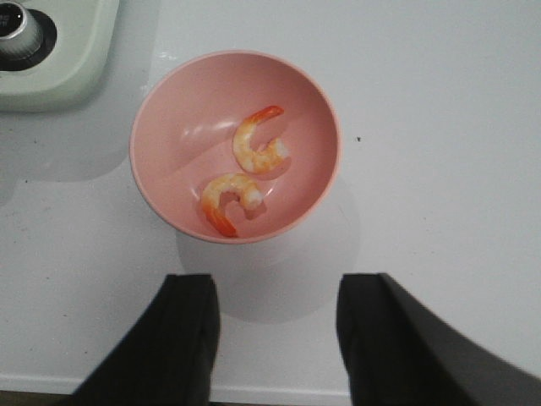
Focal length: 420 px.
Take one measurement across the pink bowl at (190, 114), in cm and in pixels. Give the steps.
Physical size ≈ 13.2 cm
Edges: (130, 147), (339, 147)
Size in the image = 339 - 130 = 209 px
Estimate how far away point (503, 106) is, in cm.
34.3
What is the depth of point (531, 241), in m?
0.307
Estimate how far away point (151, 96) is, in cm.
27.6
